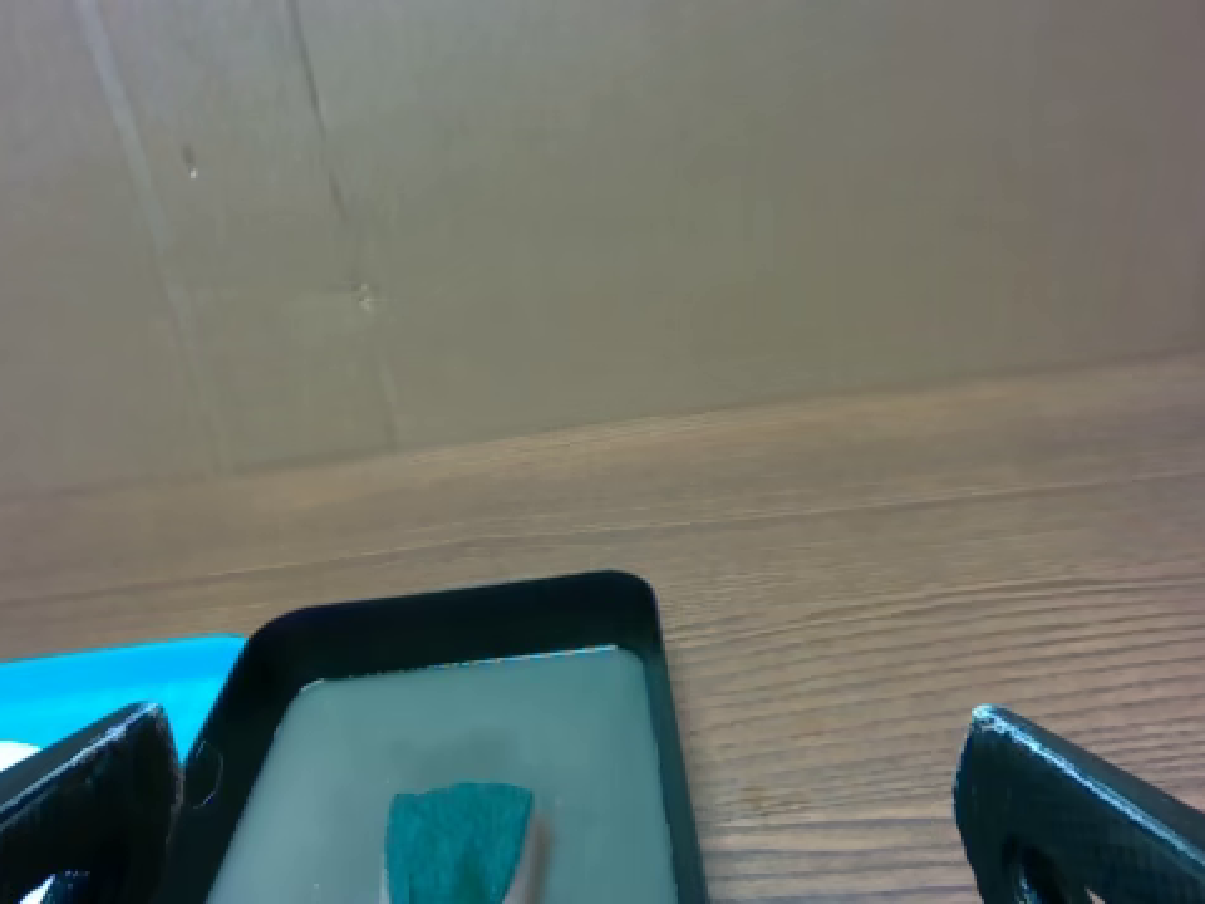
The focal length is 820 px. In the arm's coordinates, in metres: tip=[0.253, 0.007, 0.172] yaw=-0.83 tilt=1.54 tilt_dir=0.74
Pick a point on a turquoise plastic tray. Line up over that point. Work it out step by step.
Turquoise plastic tray: at (26, 701)
Spot straight below the gripper: below the image
Offset right in the image ≈ -0.307 m
Offset up in the image ≈ 0.244 m
Image right, in the arm's axes = (cos(yaw), sin(yaw)) = (cos(-0.83), sin(-0.83)) = (0.675, -0.738)
Image up, in the arm's axes = (-sin(yaw), cos(yaw)) = (0.738, 0.675)
Move = offset right · image right + offset up · image up = -0.307 · (0.675, -0.738) + 0.244 · (0.738, 0.675) = (-0.027, 0.391) m
Target = tip + move = (0.253, 0.007) + (-0.027, 0.391) = (0.226, 0.398) m
Distance to move = √((-0.027)² + 0.391²) = 0.392 m
Lined up already (within 0.02 m)? 0.392 ≥ 0.02, so no
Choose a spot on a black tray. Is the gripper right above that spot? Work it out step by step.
Black tray: at (588, 611)
Spot straight below the gripper: below the image
Offset right in the image ≈ -0.012 m
Offset up in the image ≈ 0.236 m
Image right, in the arm's axes = (cos(yaw), sin(yaw)) = (cos(-0.83), sin(-0.83)) = (0.675, -0.738)
Image up, in the arm's axes = (-sin(yaw), cos(yaw)) = (0.738, 0.675)
Move = offset right · image right + offset up · image up = -0.012 · (0.675, -0.738) + 0.236 · (0.738, 0.675) = (0.166, 0.168) m
Target = tip + move = (0.253, 0.007) + (0.166, 0.168) = (0.419, 0.175) m
Distance to move = √(0.166² + 0.168²) = 0.236 m
Lined up (within 0.02 m)? 0.236 ≥ 0.02, so no
